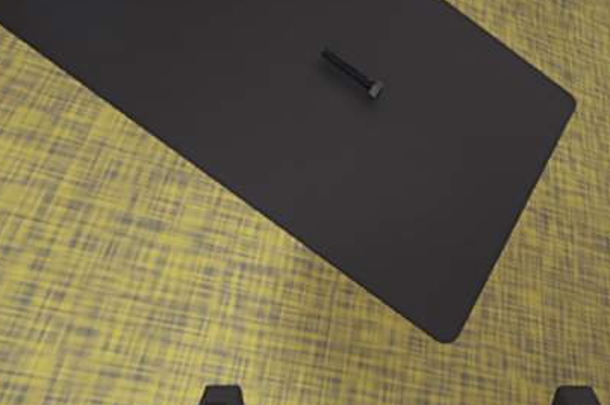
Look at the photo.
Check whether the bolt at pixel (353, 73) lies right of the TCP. No.
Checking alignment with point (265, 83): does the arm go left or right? Left.
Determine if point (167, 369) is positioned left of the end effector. Yes.
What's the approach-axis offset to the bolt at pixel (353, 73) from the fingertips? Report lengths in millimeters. 194 millimeters.
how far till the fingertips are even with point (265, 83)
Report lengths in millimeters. 176 millimeters.
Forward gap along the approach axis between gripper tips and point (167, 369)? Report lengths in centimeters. 4.5 centimeters.
